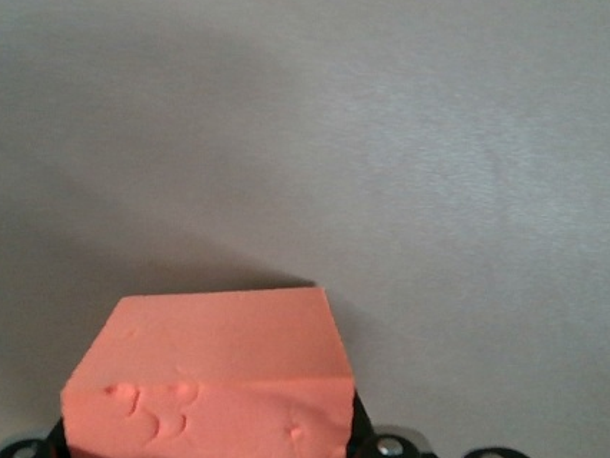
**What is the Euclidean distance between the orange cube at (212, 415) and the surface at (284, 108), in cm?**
Approx. 9.0 cm.

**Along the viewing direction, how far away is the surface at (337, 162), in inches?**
Approx. 6.7 in.

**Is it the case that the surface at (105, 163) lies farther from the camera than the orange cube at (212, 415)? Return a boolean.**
True

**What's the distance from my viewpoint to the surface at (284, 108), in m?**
Approx. 0.164 m.

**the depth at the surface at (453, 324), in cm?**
Approx. 18.6 cm.

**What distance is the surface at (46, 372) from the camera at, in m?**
Approx. 0.175 m.

